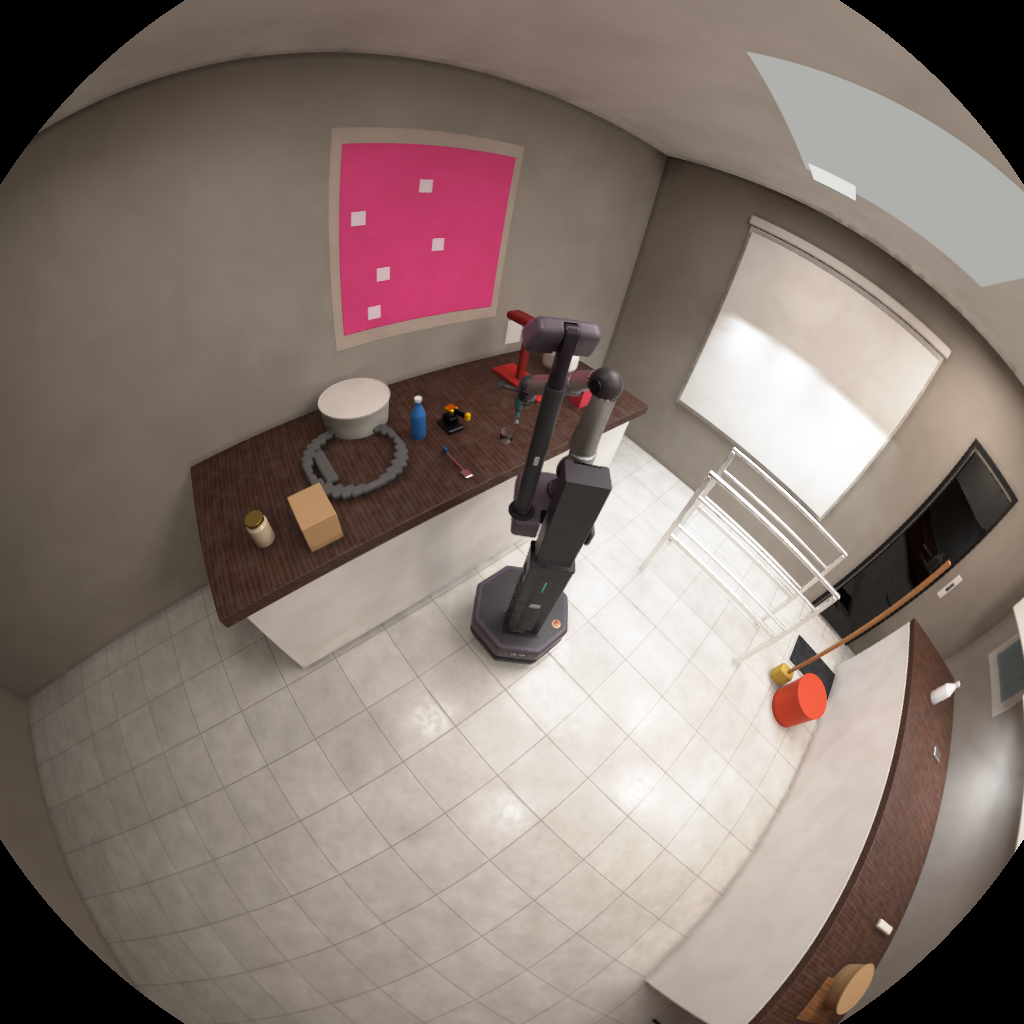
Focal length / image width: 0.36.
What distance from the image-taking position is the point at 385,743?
1530 millimetres

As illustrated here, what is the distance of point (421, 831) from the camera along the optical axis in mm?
1262

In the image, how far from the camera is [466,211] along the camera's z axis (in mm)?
1422

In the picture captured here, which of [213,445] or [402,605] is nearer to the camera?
[213,445]

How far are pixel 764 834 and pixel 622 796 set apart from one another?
1.158m

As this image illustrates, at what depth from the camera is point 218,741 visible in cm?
126.3

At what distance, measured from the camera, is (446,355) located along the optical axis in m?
2.087

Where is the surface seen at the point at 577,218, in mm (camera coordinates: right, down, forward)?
(432, -1938, 1850)

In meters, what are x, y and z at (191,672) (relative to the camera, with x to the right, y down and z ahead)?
(-1.921, 0.962, 1.447)

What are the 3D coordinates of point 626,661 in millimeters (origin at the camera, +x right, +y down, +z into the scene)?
(697, 910, 2031)

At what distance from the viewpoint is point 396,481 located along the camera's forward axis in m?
1.487

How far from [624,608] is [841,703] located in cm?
200.5

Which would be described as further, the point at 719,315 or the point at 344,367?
the point at 719,315

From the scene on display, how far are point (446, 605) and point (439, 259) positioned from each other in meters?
1.940

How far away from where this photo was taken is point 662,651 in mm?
2100

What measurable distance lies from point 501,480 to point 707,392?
206.2 centimetres

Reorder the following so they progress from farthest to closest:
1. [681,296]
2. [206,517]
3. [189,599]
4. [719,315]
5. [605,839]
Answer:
[681,296] → [719,315] → [189,599] → [605,839] → [206,517]

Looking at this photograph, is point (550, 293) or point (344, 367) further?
point (550, 293)

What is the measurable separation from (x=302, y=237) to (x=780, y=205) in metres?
2.904

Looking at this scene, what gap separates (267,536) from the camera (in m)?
1.150

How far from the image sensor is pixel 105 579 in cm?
114.8

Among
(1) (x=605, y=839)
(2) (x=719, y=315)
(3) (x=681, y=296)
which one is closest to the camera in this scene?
(1) (x=605, y=839)

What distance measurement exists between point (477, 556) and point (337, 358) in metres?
1.391
